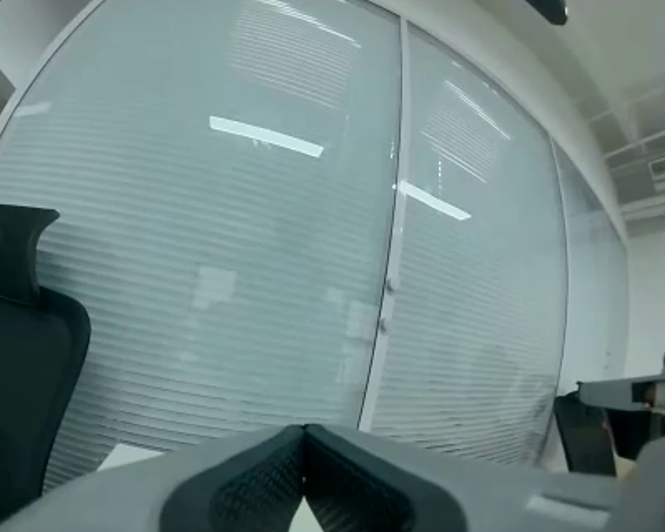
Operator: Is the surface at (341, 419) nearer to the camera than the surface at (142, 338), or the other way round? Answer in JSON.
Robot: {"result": "surface at (142, 338)"}
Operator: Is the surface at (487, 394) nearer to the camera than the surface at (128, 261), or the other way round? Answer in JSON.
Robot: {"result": "surface at (128, 261)"}
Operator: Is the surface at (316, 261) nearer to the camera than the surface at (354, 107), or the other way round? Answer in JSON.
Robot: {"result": "surface at (316, 261)"}
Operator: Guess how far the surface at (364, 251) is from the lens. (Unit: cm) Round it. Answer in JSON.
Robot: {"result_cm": 60}
